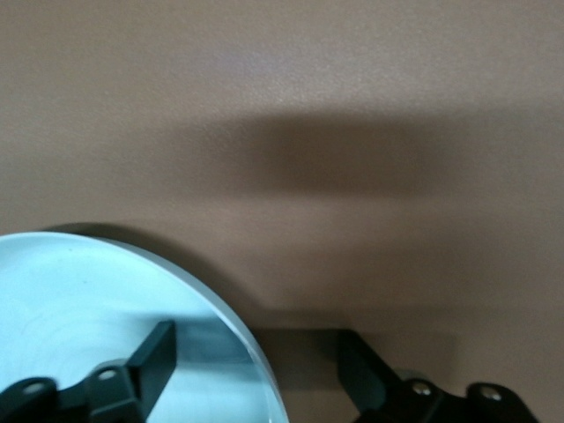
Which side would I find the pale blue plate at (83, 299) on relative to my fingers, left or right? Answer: Should be left.
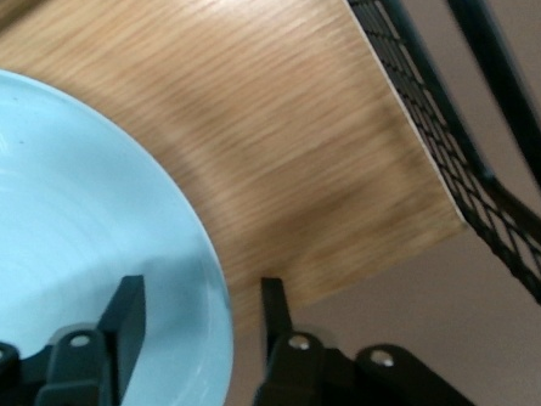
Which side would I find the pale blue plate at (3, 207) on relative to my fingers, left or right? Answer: Should be left.
